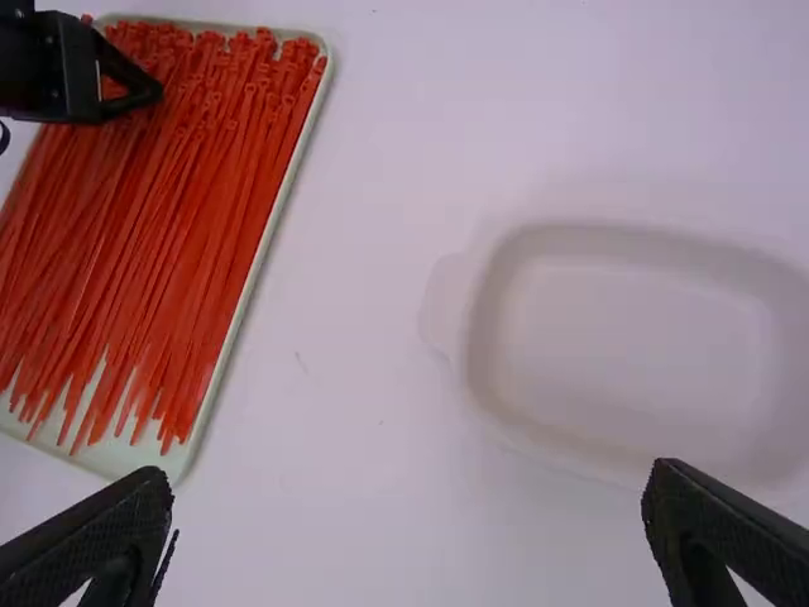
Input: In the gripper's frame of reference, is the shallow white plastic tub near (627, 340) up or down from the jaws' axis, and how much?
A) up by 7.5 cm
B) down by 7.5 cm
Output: B
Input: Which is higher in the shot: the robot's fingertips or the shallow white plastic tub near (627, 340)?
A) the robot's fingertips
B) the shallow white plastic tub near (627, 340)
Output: B
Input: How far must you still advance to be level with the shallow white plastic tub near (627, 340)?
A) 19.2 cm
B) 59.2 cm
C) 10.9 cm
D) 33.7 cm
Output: A
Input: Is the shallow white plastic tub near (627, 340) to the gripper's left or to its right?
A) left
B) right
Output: B
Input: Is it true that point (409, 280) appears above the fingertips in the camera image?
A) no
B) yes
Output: B
